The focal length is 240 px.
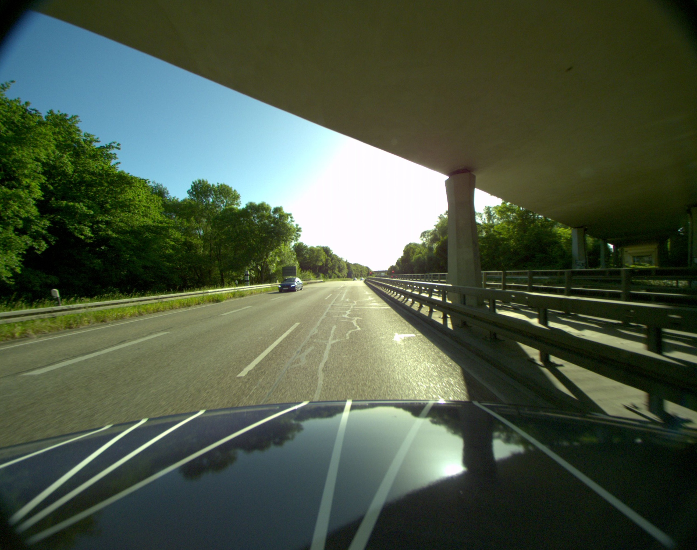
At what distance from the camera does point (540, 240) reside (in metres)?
33.3

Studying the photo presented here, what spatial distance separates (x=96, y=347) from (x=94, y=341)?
950 mm

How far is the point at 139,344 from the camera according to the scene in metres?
6.43

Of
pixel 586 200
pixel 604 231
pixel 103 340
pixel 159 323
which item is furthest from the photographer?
pixel 604 231

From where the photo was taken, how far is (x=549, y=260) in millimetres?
32188

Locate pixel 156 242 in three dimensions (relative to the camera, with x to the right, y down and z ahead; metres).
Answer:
(-16.91, -3.07, 21.40)

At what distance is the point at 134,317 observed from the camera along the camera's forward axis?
9.96 m

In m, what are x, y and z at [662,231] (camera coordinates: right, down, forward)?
(48.66, -7.16, 38.10)

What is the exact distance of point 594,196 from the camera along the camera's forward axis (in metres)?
13.9

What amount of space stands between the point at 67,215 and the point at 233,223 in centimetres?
1654

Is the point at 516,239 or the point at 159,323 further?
the point at 516,239

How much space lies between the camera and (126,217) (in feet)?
61.9

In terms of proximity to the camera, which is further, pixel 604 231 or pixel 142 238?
pixel 604 231

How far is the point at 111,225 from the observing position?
21.3 meters

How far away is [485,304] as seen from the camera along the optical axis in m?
4.83

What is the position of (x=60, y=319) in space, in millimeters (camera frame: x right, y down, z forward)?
(-9157, 1320, 7741)

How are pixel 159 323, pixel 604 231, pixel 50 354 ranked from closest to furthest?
pixel 50 354 < pixel 159 323 < pixel 604 231

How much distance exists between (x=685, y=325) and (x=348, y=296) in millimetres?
14987

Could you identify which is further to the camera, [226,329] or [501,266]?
[501,266]

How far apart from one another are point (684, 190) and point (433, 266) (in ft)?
204

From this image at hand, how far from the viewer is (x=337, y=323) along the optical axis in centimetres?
852

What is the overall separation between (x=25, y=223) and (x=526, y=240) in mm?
45880

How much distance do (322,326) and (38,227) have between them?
20463mm
